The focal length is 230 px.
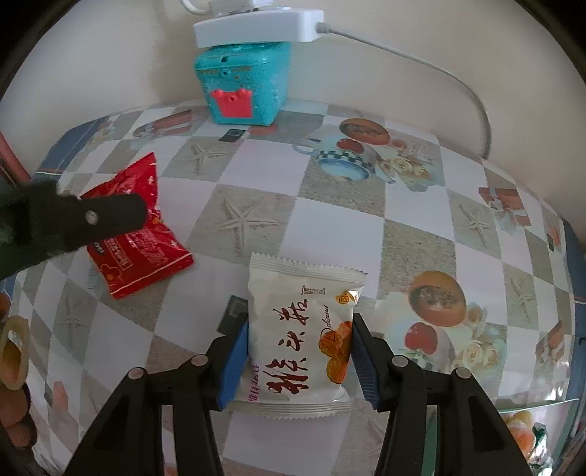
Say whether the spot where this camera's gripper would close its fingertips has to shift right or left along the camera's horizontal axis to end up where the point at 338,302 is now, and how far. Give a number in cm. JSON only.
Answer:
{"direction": "right", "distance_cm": 2.0}

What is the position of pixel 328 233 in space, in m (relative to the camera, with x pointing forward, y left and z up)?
(0.151, -0.022, 0.017)

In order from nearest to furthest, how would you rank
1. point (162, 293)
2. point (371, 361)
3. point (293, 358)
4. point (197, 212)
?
1. point (371, 361)
2. point (293, 358)
3. point (162, 293)
4. point (197, 212)

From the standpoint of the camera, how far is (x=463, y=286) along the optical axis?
13.7 centimetres

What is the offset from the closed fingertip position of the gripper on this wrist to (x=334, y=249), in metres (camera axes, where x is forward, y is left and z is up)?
(0.017, -0.024, 0.042)

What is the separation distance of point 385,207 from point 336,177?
0.150ft

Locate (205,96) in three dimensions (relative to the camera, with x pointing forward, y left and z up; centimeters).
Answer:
(16.7, 9.0, 16.0)

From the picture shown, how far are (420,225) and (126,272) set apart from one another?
0.22m

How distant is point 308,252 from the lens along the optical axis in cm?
14.5

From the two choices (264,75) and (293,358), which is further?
(264,75)

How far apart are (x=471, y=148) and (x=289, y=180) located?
251mm

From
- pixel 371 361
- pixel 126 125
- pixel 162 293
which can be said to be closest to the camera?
pixel 371 361

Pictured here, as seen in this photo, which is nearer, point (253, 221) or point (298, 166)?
point (253, 221)

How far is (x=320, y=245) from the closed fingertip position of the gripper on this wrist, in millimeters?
51

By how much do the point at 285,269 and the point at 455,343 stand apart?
0.421ft

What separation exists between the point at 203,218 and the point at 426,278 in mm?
166

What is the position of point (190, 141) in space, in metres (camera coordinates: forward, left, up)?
(0.194, 0.112, 0.122)

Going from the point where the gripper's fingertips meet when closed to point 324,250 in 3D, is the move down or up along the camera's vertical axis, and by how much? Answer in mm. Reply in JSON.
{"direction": "up", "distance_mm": 41}

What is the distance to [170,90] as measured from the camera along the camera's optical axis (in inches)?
8.61

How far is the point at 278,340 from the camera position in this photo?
0.10 metres

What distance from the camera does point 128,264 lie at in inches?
4.71

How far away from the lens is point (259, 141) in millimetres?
190

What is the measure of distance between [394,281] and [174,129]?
0.28 metres

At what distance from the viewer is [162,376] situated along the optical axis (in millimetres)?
68

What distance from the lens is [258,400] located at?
0.308 feet

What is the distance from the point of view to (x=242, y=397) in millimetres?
93

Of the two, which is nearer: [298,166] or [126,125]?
[298,166]
